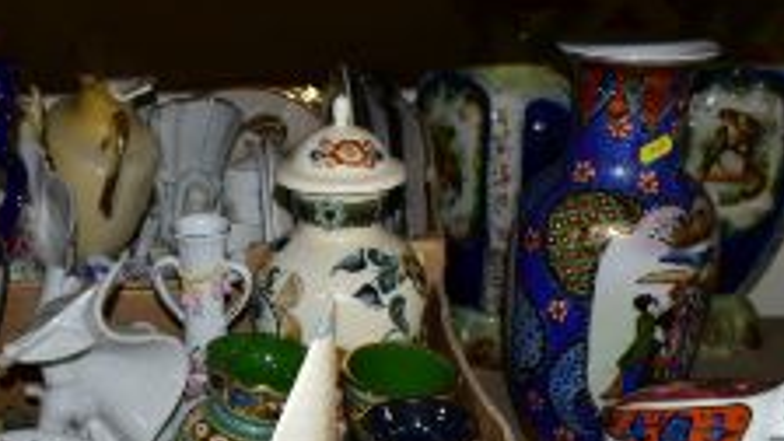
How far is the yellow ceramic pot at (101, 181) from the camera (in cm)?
101.0
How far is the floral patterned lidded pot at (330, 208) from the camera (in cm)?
89.2
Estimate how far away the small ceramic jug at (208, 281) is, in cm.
92.1
